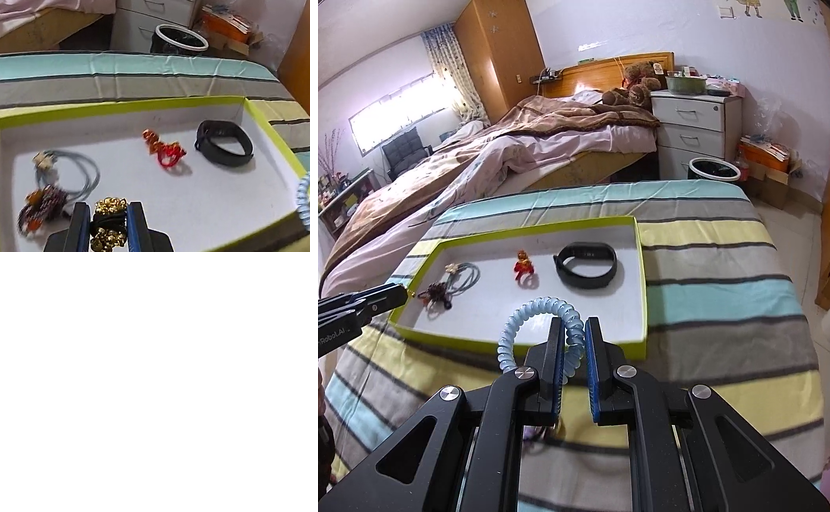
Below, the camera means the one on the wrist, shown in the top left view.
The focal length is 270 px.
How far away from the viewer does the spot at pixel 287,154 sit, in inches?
10 in
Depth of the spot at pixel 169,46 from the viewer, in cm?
108 cm
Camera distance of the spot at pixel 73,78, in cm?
32 cm
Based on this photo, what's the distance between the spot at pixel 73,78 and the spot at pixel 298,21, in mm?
1618 mm
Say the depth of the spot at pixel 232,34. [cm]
141 cm
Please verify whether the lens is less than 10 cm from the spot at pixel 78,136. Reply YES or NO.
NO
